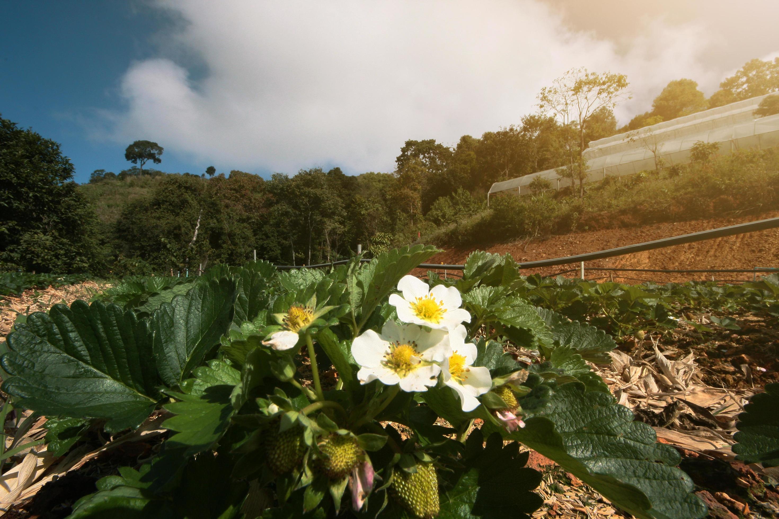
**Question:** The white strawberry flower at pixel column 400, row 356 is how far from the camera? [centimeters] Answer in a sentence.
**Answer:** The z-distance from the camera to the white strawberry flower at pixel column 400, row 356 is 14.2 cm.

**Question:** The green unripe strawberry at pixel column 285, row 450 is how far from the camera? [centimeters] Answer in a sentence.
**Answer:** The z-distance from the camera to the green unripe strawberry at pixel column 285, row 450 is 13.5 cm.

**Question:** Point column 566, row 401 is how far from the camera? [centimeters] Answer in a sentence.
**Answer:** The z-distance from the camera to point column 566, row 401 is 18.4 cm.

